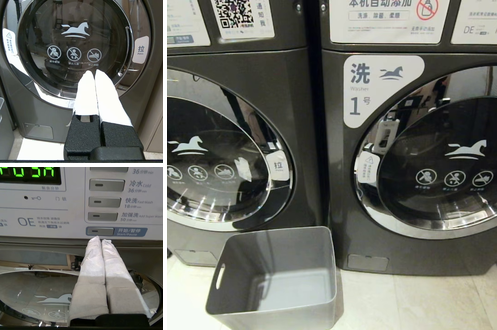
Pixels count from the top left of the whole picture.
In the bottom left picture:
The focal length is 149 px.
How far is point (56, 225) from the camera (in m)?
0.160
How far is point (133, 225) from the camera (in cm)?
16.1
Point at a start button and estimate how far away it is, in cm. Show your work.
Location: (100, 231)
Edge pixels: (87, 231), (113, 231)
Size in the image = 113 - 87 = 26 px
Actual size ~ 3.0 cm
Depth = focal length * actual size / size in the image = 149 * 3.0 / 26 = 17.2 cm
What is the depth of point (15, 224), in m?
0.158
